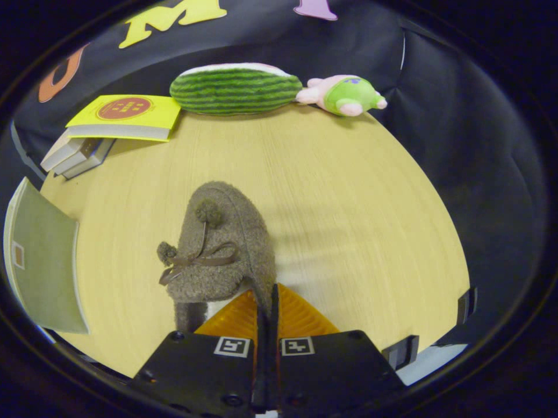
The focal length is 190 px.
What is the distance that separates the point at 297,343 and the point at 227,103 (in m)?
0.403

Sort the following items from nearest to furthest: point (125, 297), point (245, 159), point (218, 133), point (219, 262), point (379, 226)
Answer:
point (219, 262), point (125, 297), point (379, 226), point (245, 159), point (218, 133)

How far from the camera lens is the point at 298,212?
0.801 feet

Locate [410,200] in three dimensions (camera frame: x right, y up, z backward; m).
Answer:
(0.234, 0.019, -0.272)

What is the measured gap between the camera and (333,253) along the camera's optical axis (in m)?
0.217

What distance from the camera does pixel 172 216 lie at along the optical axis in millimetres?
226

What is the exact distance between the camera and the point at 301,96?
32.8cm

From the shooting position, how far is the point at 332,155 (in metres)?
0.308

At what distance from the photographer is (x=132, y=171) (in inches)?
10.41

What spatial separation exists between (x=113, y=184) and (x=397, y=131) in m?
1.029

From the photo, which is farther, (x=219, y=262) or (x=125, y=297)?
(x=125, y=297)

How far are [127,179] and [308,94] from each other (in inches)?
16.23

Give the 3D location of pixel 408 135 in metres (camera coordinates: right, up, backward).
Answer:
(0.579, 0.371, -0.612)

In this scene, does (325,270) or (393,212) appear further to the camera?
(393,212)

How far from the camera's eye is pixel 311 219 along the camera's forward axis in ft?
0.786

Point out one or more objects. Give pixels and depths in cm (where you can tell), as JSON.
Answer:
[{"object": "watermelon plush", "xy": [236, 88], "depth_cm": 26.9}, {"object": "fuzzy grey-brown slipper", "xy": [221, 232]}, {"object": "pink-and-green plush toy", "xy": [346, 94], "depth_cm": 28.2}, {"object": "yellow book", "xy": [125, 116], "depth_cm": 23.4}, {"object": "wooden table", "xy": [355, 197], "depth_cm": 26.4}]

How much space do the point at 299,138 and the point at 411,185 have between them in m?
0.243

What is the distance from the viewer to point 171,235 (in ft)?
0.691
